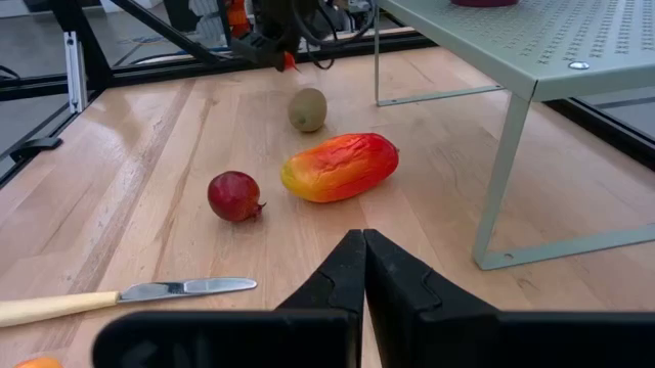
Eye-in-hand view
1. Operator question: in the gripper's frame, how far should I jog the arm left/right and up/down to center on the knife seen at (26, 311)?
left: 24.5 centimetres / down: 12.4 centimetres
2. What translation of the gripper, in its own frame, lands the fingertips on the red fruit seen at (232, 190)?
left: 10.1 centimetres / down: 5.7 centimetres / forward: 18.8 centimetres
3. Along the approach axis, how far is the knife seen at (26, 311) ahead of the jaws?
approximately 10.5 centimetres
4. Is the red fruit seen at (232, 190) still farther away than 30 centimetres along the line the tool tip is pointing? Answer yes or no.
no
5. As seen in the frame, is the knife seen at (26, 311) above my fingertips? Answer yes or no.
no
